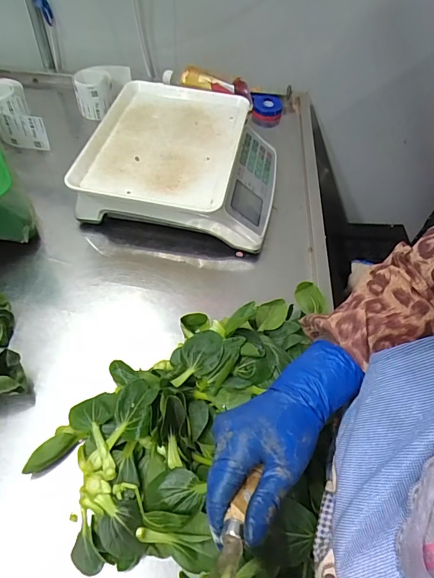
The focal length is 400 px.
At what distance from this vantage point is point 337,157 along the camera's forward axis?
3.168ft

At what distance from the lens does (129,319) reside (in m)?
0.520

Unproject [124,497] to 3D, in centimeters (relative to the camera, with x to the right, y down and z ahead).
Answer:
(-8.9, 19.9, 38.6)

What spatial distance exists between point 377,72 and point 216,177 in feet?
1.604

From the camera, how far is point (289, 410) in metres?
0.311

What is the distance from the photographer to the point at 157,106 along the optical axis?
0.657 m

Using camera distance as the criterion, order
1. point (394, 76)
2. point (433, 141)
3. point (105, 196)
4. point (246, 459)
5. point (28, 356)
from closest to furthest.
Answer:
1. point (246, 459)
2. point (28, 356)
3. point (105, 196)
4. point (394, 76)
5. point (433, 141)

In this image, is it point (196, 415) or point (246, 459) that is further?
point (196, 415)

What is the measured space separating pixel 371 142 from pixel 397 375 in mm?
873

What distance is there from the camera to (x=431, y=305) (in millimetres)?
350

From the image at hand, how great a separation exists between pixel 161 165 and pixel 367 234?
56.6 centimetres

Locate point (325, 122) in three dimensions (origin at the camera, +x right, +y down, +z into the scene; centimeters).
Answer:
(22.8, -35.0, 84.9)

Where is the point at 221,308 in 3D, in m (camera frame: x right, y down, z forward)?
(0.006, 0.027, 0.544)

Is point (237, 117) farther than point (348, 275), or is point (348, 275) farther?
point (348, 275)

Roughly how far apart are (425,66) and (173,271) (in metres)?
0.734

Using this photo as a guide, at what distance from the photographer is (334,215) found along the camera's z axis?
3.645 ft

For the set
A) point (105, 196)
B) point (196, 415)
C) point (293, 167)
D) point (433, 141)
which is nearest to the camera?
point (196, 415)

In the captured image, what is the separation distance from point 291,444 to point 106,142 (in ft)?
1.604

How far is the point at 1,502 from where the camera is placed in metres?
0.391

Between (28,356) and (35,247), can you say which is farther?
(35,247)

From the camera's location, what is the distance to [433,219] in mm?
1029

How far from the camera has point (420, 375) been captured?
9.06 inches

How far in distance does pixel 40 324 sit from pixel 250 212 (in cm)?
31.9
